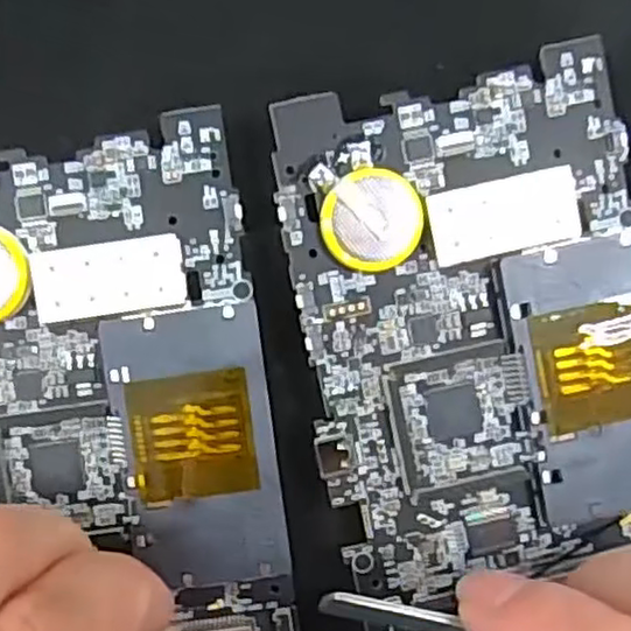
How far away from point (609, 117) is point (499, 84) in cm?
2.4

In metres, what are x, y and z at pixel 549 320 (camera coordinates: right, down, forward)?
(0.047, 0.001, 0.166)

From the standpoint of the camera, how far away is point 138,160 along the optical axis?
0.529ft

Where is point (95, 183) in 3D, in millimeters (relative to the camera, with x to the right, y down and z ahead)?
(-45, -27, 161)

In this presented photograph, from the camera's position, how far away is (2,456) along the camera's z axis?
6.25 inches

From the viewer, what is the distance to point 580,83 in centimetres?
17.1

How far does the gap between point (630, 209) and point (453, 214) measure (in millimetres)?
38

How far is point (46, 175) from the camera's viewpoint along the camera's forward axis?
0.528ft

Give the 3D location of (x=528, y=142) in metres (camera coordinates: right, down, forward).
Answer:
(0.043, -0.035, 0.170)

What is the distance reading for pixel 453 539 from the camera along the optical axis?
0.167 metres

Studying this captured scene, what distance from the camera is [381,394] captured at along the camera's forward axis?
16.5cm

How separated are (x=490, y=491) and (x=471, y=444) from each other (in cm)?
1.1

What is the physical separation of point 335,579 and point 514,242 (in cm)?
8.0

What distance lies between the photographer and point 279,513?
16.0 cm

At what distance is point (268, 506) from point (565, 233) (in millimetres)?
82

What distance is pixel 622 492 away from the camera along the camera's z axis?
16.8 centimetres

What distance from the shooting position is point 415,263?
0.167 m
